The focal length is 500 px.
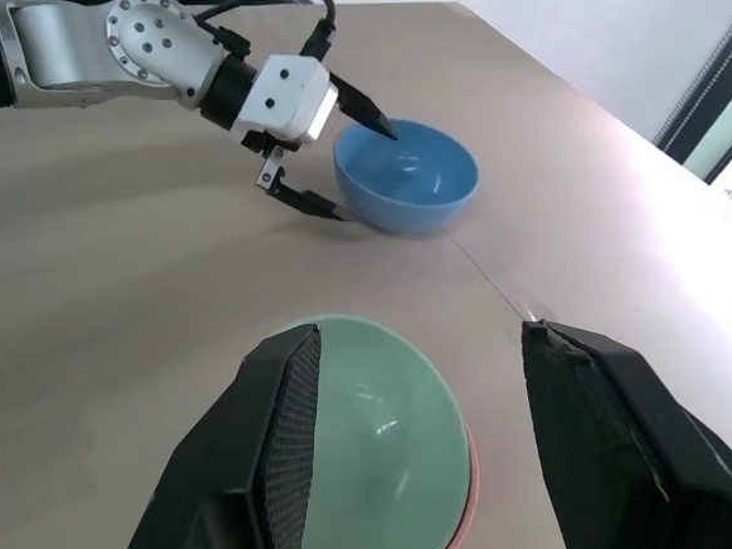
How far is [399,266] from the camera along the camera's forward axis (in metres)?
0.413

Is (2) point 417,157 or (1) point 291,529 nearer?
(1) point 291,529

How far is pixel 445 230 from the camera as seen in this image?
0.452 meters

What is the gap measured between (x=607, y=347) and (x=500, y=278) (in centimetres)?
35.7

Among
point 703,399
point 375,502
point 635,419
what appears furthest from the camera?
point 703,399

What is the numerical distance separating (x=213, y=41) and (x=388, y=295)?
0.695 ft

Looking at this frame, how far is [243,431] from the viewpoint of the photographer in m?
0.065

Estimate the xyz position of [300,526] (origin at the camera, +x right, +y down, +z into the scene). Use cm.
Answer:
(-1.0, 4.0, 7.8)

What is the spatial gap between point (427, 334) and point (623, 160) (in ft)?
1.318

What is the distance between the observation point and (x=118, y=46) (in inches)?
11.49

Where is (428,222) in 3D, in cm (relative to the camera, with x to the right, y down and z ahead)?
(5.5, -4.5, 43.3)

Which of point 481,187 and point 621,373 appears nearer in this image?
point 621,373

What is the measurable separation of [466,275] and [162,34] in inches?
11.01

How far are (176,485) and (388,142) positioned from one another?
44.5cm

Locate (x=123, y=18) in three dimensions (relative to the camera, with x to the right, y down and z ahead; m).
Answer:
(-0.140, -0.148, 0.290)

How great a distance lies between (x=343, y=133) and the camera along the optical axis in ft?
1.458

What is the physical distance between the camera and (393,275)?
40.5 centimetres

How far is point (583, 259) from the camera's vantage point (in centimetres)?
46.0

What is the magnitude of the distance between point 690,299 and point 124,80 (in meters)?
0.488

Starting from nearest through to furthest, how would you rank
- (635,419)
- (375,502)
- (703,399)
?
1. (635,419)
2. (375,502)
3. (703,399)

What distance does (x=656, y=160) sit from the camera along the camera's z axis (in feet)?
2.045

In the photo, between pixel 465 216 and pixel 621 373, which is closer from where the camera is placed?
pixel 621 373

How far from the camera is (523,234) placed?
18.40 inches
